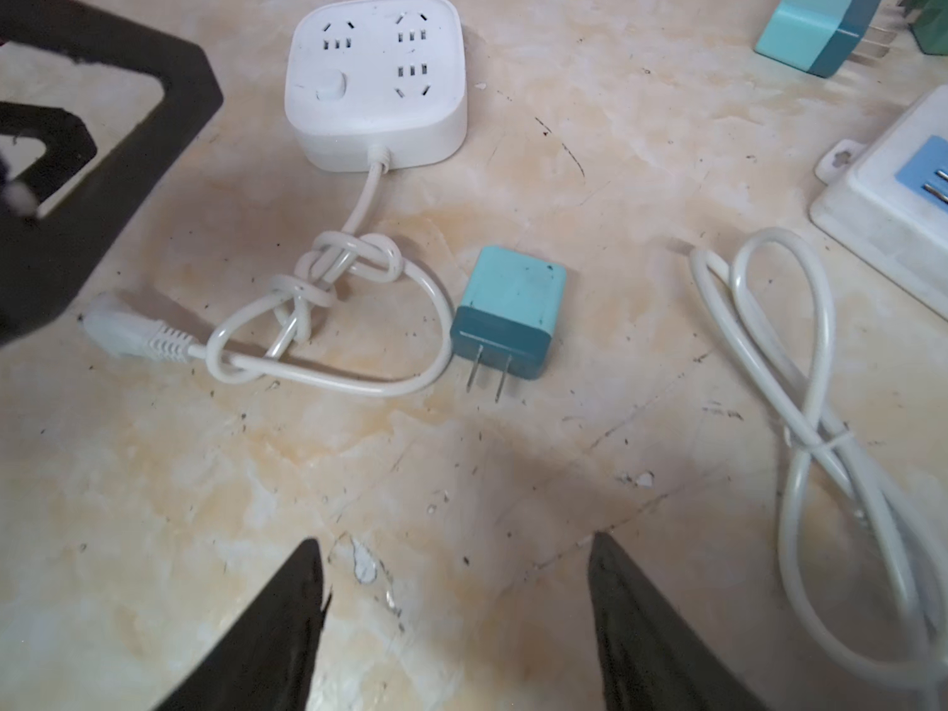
Operator: Report fingertip-to-long white power strip at (916, 205) range.
[a] 0.090 m [b] 0.145 m [c] 0.373 m [d] 0.233 m
Robot: [d] 0.233 m
Operator: In the direction the gripper is pointing, how far off is the teal plug at (504, 323)?
[a] 0.025 m [b] 0.093 m [c] 0.039 m [d] 0.060 m
Robot: [b] 0.093 m
Operator: gripper to the teal adapter at (819, 21): go left or go right?
[a] right [b] left
Robot: [a] right
Operator: Exercise: find the lateral displacement from the fingertips to the teal plug at (504, 323).
[a] right by 0.024 m [b] left by 0.024 m
Robot: [a] right by 0.024 m
Operator: What's the forward offset of the teal adapter at (819, 21) from the fingertips along the tool axis?
[a] 0.308 m [b] 0.205 m
Robot: [b] 0.205 m
Operator: I'd like to know the vertical offset, gripper frame, from my fingers' line to the teal adapter at (819, 21).
[a] up by 0.121 m [b] down by 0.121 m
Robot: [a] up by 0.121 m
Operator: Please tell me how far I should go up or down in the gripper's frame to center on the teal plug at (504, 323).
Robot: Up by 0.010 m
